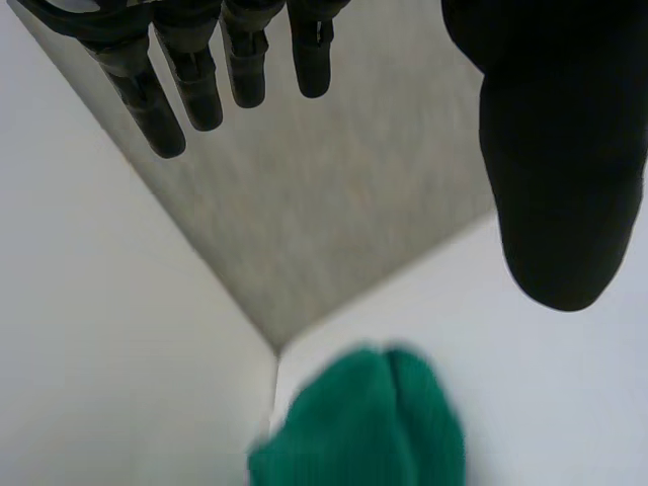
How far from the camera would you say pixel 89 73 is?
0.55 meters

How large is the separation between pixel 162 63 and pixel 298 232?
30.8 centimetres

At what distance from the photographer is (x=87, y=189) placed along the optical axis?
0.45 meters

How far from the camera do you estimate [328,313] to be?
2.158 feet

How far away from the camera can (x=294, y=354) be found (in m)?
0.62

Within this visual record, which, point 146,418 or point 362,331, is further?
point 362,331

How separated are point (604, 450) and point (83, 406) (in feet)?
1.13

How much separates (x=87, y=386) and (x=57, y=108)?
37.5 cm

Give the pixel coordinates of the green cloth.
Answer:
[365, 430]

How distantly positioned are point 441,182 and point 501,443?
417 mm

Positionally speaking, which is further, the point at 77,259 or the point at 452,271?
the point at 452,271

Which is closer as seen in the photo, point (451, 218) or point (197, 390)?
point (197, 390)

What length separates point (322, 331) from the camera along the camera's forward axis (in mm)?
628

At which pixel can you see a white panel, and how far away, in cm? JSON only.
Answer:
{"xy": [92, 324], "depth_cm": 34.0}

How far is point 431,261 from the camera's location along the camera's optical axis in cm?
60.9

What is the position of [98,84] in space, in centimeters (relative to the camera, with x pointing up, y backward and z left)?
(22.8, -55.5, 31.9)

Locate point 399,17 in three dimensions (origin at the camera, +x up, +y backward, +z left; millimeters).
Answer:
(322, -555, -105)

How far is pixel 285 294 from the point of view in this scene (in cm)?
64.6

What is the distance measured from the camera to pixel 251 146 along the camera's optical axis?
58.8 cm
